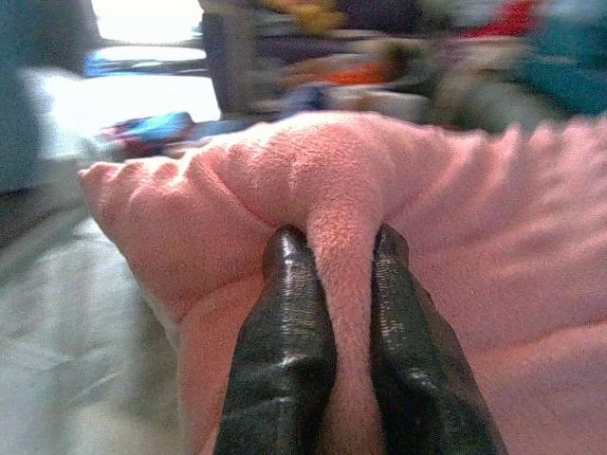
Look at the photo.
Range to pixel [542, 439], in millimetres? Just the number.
79
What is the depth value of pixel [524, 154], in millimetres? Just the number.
144
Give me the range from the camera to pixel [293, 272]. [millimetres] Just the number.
69
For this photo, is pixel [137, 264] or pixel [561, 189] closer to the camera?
pixel [137, 264]
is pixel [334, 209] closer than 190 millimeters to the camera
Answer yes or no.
yes
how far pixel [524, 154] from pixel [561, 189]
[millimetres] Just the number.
19
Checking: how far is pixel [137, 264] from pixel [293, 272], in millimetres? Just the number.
64
